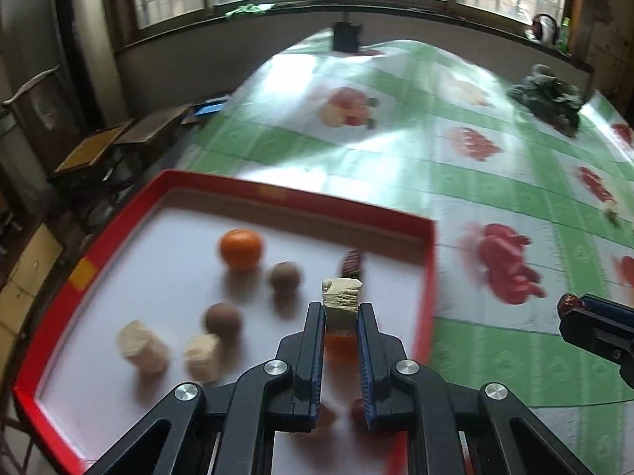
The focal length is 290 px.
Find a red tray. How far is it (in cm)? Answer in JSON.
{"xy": [429, 266], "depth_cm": 19.7}
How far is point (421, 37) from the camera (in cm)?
103.0
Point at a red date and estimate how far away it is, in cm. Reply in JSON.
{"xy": [352, 264], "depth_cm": 19.7}
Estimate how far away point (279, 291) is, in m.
0.186
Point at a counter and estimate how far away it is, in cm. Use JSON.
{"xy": [484, 181], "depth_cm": 29.5}
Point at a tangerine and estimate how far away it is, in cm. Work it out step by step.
Pixel: (241, 248)
Edges: (218, 250), (263, 250)
Size in the image = 263 − 218 = 45 px
True size ≈ 3.1 cm
Distance from the camera = focal length × true size ÷ size in the image = 290 × 3.1 ÷ 45 = 20.0 cm
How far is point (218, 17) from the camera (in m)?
1.064
